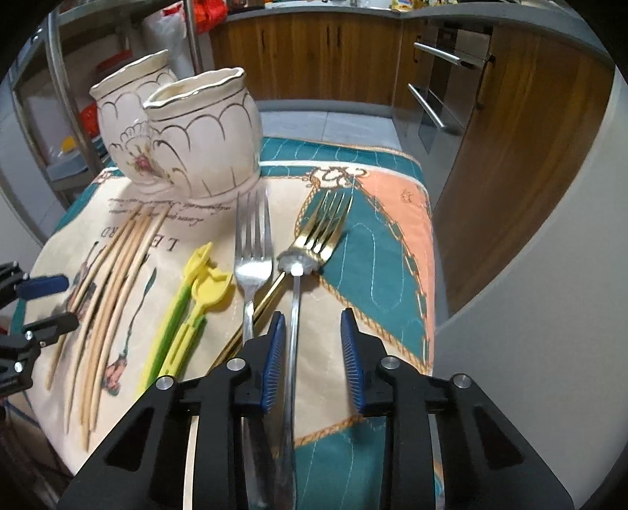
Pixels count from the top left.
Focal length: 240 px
Q1. Would point (x=263, y=296) be farther from the viewpoint than the gold fork near (x=322, y=232)? (yes/no)
A1. no

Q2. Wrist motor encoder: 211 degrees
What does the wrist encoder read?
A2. The wrist motor encoder reads 211 degrees.

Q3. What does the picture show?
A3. A robot gripper reaches over a cloth-covered surface with forks, wooden sticks, yellow-and-green utensils and a cream ceramic double pot, with kitchen cabinets behind.

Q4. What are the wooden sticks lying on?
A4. A patterned cloth

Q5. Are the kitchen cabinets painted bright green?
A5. No, the cabinets are brown with a wood-grain look.

Q6. Which is further off, point (x=211, y=108) or point (x=343, y=54)?
A6. point (x=343, y=54)

